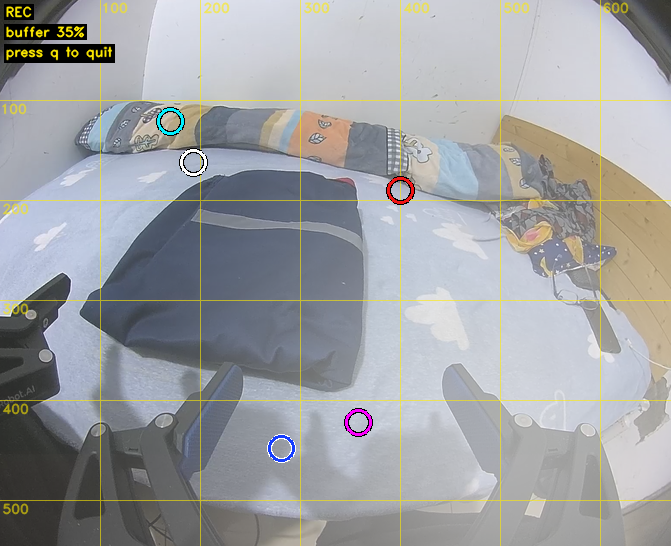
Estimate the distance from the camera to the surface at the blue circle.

approx. 17.1 cm

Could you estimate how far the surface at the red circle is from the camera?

approx. 67.8 cm

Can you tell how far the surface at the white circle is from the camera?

approx. 59.8 cm

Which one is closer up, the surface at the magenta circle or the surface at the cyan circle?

the surface at the magenta circle

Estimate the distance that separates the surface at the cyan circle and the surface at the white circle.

approx. 24.9 cm

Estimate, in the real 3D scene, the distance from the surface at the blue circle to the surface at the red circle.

approx. 65.9 cm

